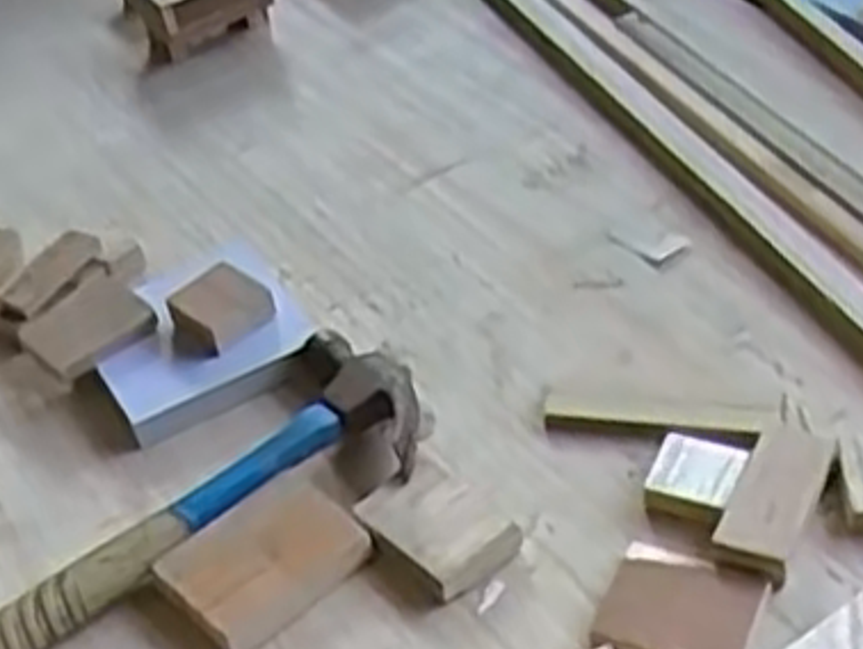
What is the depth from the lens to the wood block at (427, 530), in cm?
65.6
